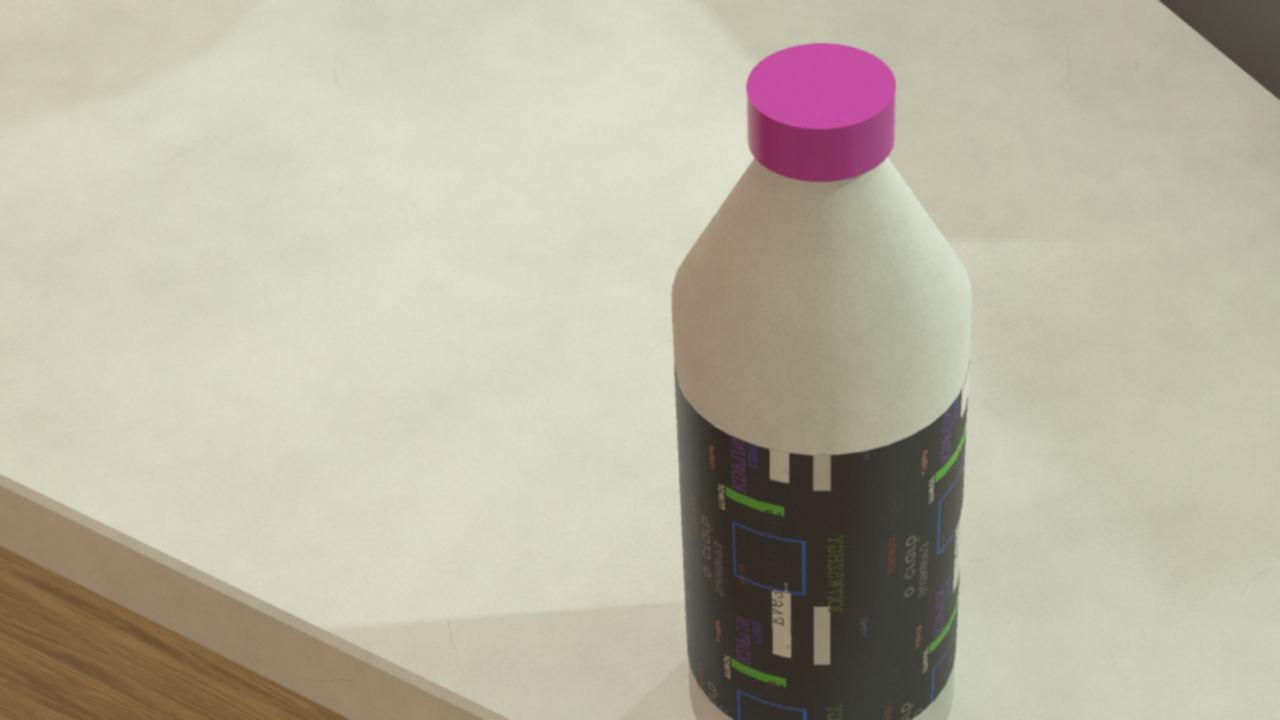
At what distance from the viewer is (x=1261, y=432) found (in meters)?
0.720

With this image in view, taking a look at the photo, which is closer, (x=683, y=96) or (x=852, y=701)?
(x=852, y=701)

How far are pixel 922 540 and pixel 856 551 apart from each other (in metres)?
0.017

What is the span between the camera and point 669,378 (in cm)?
74.7

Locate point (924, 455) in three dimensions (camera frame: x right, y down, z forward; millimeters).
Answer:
(60, 20, 576)

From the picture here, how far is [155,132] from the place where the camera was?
2.777 ft

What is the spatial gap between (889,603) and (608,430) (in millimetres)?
152

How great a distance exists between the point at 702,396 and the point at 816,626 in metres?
0.063

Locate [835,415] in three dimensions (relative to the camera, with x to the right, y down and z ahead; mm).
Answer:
(40, 11, 558)

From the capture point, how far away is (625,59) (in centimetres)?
86.6

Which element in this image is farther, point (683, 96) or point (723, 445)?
point (683, 96)

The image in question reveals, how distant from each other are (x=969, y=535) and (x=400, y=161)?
0.761 ft

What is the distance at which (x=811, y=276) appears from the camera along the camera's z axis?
549 mm

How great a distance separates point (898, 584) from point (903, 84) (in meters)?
0.287

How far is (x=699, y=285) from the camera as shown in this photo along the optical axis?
567 mm

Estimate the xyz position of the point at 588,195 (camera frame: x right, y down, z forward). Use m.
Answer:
(-0.015, -0.049, 0.812)

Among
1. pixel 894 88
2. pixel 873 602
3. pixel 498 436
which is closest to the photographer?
pixel 894 88

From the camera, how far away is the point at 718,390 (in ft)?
1.858

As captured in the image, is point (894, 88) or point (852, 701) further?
point (852, 701)

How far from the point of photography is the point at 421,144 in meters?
0.835

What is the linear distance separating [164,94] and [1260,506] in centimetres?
37.1

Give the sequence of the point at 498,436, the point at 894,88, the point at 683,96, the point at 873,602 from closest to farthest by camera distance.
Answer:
1. the point at 894,88
2. the point at 873,602
3. the point at 498,436
4. the point at 683,96

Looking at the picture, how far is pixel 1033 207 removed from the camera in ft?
2.618
